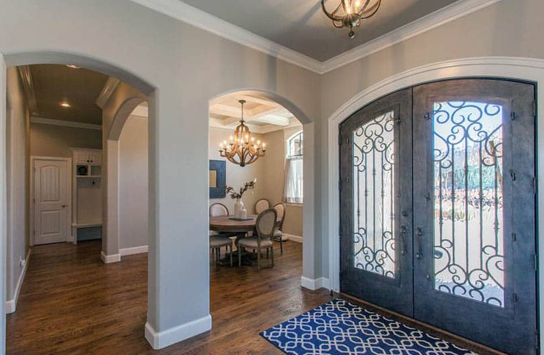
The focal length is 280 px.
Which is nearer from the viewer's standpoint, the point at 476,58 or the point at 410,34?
the point at 476,58

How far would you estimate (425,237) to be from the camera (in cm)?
276

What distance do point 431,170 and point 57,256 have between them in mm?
6773

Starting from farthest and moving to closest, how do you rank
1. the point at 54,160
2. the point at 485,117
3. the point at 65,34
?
the point at 54,160, the point at 485,117, the point at 65,34

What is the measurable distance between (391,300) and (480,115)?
6.78ft

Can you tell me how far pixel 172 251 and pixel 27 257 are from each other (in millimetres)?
4318

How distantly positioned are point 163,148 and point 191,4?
4.50 feet

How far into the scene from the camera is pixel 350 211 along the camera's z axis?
345 cm

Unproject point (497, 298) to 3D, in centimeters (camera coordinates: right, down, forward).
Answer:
(193, 104, 234)

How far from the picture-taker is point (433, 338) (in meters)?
2.52

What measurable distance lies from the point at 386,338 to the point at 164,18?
3.58 m

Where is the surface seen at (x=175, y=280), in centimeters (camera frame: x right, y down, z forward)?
(-89, 95, 254)

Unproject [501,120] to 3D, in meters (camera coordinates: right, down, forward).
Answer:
(1.96, -0.49, 2.33)

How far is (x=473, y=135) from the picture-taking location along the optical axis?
248 cm

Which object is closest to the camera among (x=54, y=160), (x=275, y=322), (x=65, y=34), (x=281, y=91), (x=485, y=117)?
(x=65, y=34)

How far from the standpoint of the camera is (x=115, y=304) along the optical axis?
3304 millimetres

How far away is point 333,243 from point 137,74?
9.62 ft

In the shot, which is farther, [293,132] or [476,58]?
[293,132]

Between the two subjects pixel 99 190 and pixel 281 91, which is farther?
pixel 99 190

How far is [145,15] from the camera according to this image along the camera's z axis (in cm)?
243

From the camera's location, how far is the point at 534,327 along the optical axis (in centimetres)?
216

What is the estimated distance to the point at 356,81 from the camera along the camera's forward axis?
3.43m

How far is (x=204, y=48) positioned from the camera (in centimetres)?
278
